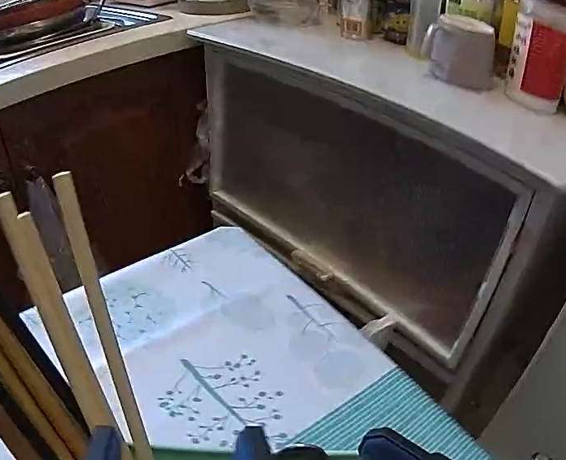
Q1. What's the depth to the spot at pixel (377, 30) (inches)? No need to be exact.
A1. Somewhere near 34 inches.

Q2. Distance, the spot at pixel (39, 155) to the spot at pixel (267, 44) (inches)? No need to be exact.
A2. That's roughly 18 inches.

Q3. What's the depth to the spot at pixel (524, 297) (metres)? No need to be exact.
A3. Somewhere near 0.60 metres.

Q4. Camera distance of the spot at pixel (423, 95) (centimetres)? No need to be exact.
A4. It's about 65 centimetres away.

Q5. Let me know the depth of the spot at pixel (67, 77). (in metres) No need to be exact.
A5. Estimated at 0.79 metres.

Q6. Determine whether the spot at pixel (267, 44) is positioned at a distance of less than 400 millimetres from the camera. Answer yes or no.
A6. no

